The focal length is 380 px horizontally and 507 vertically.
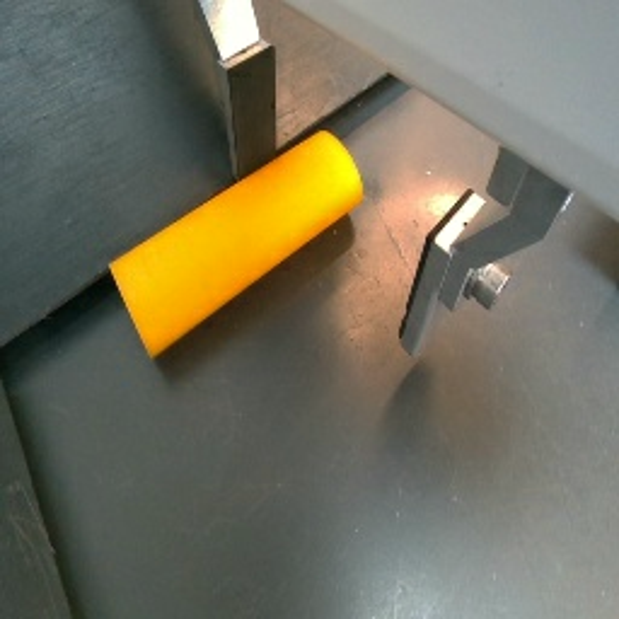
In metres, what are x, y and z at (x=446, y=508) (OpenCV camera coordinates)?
(0.045, 0.046, 0.118)

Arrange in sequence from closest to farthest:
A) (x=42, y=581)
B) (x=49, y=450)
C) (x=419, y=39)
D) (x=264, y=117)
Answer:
(x=419, y=39)
(x=42, y=581)
(x=49, y=450)
(x=264, y=117)

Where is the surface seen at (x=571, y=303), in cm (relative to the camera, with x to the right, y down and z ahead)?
(11.0, -0.3, 15.2)

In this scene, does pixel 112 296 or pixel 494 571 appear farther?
pixel 112 296

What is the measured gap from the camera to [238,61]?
13.2cm

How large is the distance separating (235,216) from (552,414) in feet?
0.413

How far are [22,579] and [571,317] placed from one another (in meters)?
0.194

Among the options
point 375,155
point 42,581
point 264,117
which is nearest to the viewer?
point 42,581

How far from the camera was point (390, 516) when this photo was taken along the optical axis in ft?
0.384

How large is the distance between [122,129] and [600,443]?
0.643ft

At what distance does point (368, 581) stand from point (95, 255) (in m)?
0.131

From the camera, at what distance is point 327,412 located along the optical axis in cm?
13.3

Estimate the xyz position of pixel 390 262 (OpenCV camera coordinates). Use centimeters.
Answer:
(3.8, -1.6, 16.3)

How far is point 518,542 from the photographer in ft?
0.372

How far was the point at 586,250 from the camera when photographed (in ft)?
0.542

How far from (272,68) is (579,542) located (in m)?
0.157

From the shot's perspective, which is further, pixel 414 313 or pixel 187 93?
pixel 187 93

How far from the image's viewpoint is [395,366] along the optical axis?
0.461ft

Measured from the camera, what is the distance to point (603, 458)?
12.4cm

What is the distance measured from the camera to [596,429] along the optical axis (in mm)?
129

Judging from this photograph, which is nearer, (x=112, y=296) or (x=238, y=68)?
(x=238, y=68)

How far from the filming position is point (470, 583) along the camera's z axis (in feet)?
0.356
